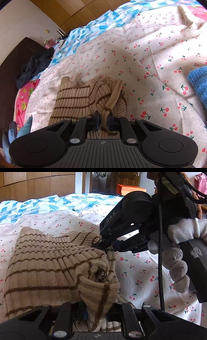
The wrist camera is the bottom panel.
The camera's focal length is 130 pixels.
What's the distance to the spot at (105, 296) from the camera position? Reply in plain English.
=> The spot at (105, 296) is at a depth of 10.6 cm.
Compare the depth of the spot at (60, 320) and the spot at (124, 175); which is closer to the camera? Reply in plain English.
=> Between the spot at (60, 320) and the spot at (124, 175), the one that comes first in depth is the spot at (60, 320).
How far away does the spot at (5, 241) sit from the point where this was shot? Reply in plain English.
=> The estimated depth of the spot at (5, 241) from the camera is 32.3 cm.
